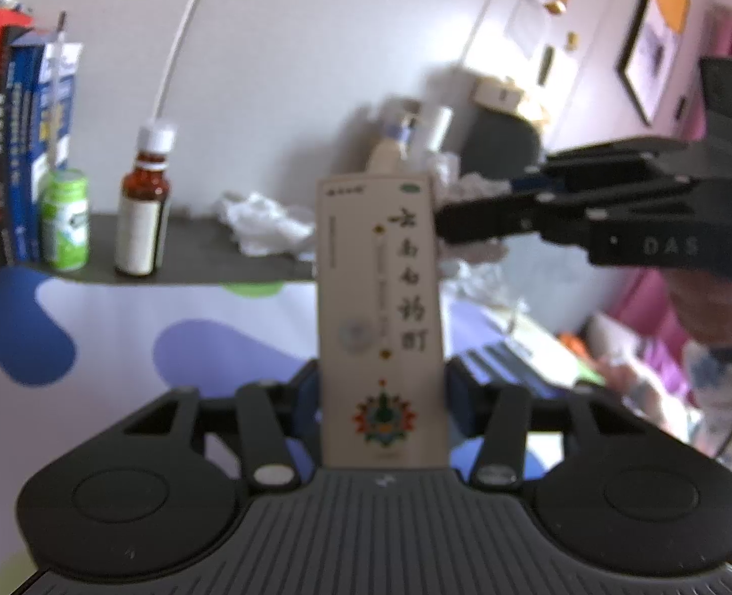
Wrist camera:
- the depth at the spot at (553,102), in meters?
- about 0.682 meters
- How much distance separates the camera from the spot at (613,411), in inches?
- about 2.9 inches
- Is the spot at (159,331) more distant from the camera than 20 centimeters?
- yep
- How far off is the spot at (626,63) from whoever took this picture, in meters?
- about 0.782 meters
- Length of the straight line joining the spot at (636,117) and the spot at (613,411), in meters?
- about 1.625 meters
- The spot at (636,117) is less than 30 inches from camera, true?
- nope
